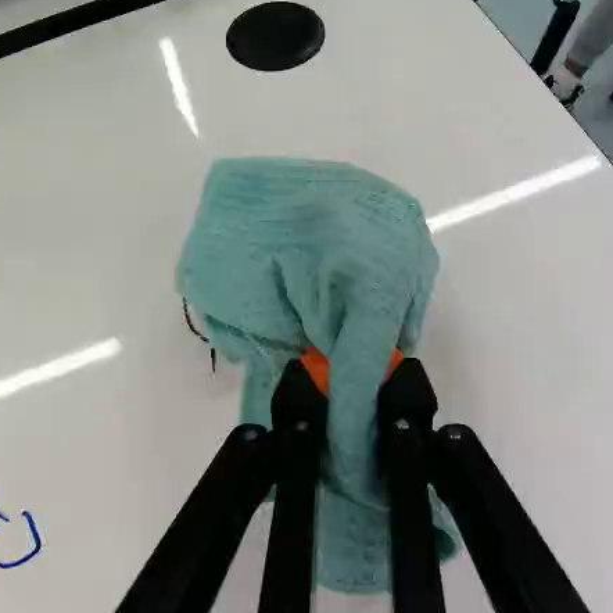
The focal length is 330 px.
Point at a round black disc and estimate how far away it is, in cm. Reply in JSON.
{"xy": [273, 36], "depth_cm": 30.0}
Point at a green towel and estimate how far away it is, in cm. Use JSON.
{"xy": [307, 253], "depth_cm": 15.2}
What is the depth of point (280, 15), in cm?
30.9
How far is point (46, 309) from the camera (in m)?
0.223
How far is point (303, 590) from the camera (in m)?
0.079
